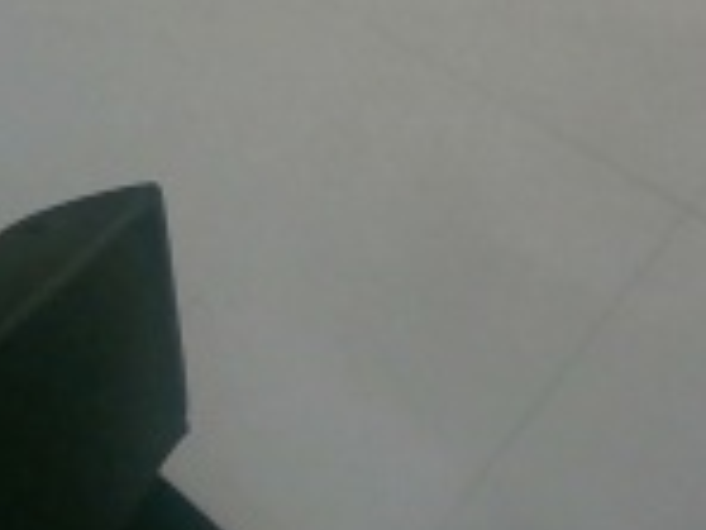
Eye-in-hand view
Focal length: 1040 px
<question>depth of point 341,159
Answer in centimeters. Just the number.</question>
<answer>24.9</answer>
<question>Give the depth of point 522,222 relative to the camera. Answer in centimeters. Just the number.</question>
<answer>22.7</answer>
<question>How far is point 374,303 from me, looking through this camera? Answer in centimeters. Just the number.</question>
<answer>22.8</answer>
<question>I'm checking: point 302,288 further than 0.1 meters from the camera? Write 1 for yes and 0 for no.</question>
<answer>1</answer>
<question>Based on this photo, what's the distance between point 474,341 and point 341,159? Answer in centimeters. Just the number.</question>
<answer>5.9</answer>
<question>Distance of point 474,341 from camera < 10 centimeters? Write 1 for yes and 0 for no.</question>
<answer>0</answer>
